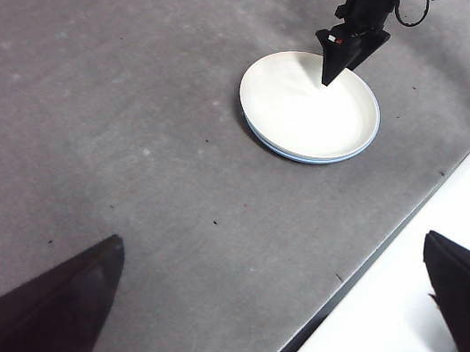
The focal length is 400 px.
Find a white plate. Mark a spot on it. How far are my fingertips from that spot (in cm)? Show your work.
Where the fingertips would meet: pixel (278, 244), depth ~ 12.3 cm
White plate: pixel (309, 121), depth ~ 58.6 cm
Forward = object depth - fingertip depth = 58.6 - 12.3 = 46.3 cm
Right of the fingertips ~ 4.8 cm
Down from the fingertips ~ -6.6 cm
Total distance = sqrt(forward**2 + right**2 + down**2) = sqrt(46.3**2 + 4.8**2 + (-6.6)**2) = 47.0 cm
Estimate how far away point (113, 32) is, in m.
0.66
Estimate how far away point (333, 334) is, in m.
0.44
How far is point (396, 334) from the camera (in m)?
0.44
